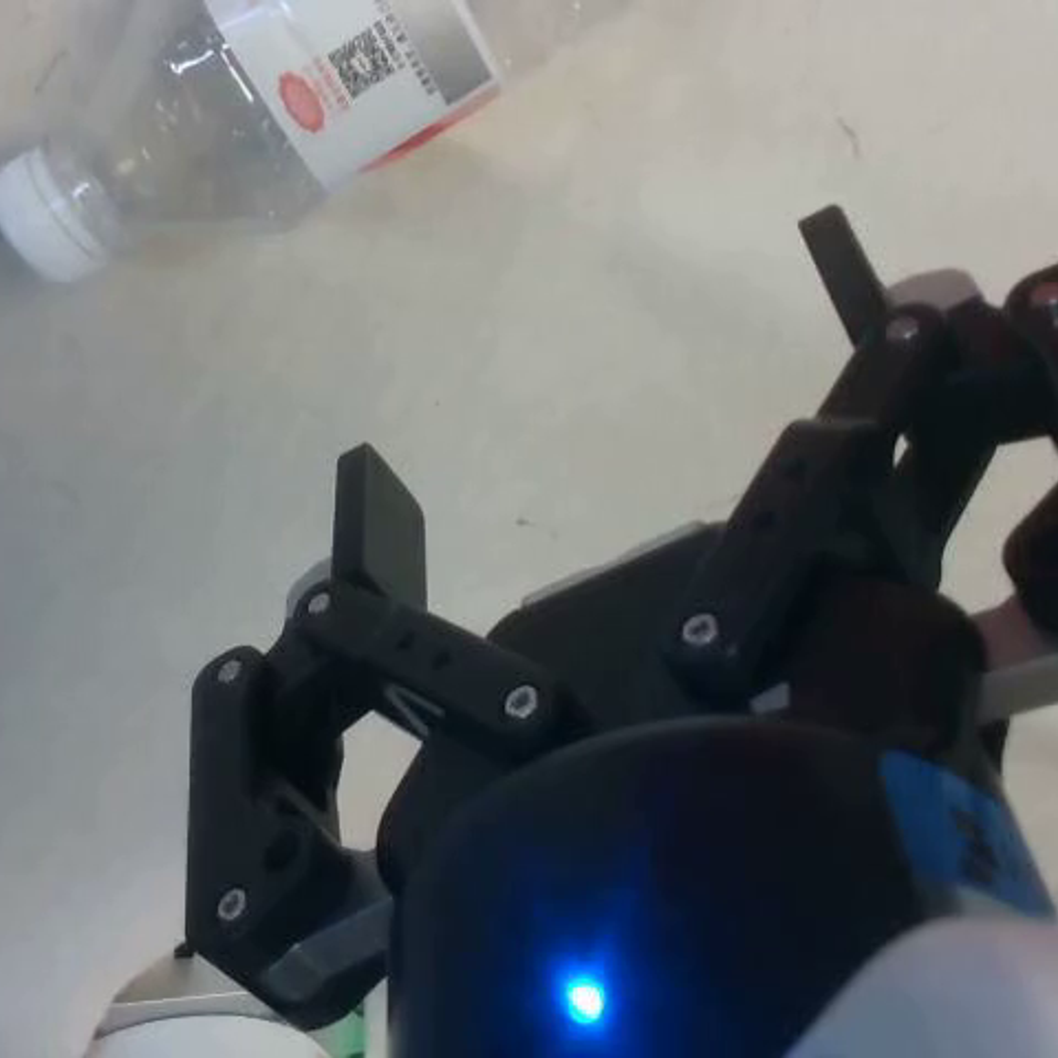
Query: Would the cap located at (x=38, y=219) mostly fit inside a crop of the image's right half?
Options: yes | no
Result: no
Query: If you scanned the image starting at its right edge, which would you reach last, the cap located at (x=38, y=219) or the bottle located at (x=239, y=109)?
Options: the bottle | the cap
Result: the cap
